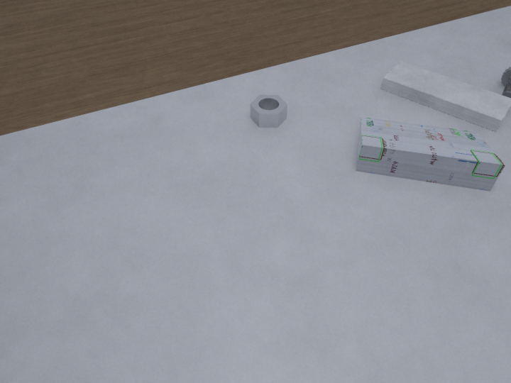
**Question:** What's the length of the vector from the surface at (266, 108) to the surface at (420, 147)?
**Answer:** 7.4 inches

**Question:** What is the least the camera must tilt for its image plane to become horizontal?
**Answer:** 44°

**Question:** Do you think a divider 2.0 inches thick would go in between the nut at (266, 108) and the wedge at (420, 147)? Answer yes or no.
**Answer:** Yes

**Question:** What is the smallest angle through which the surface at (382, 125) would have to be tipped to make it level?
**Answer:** 20°

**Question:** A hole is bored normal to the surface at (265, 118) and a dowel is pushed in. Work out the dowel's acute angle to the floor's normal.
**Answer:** 90°

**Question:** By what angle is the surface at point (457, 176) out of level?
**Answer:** 90°

